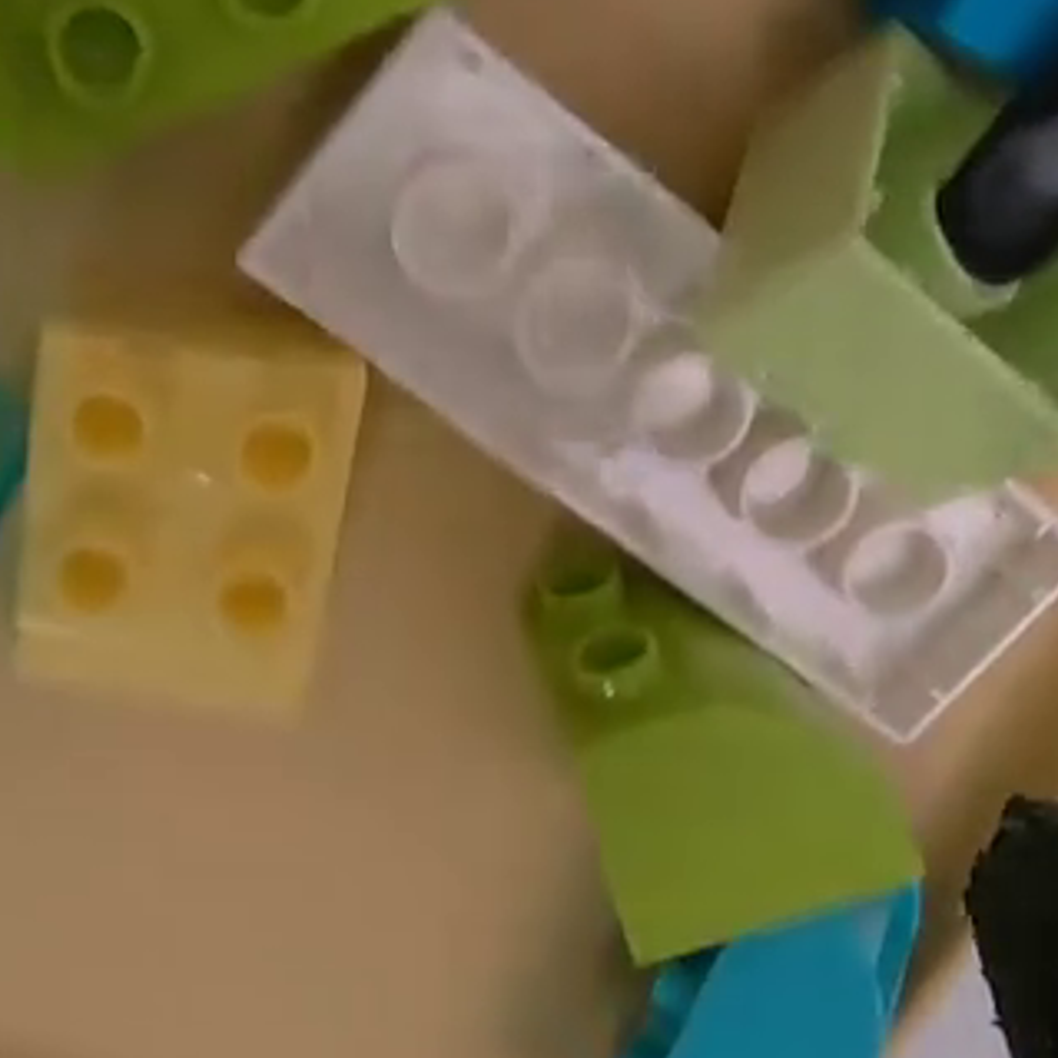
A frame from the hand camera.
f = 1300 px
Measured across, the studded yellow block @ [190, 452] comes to 3 cm.
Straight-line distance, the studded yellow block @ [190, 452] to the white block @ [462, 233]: 4 cm.
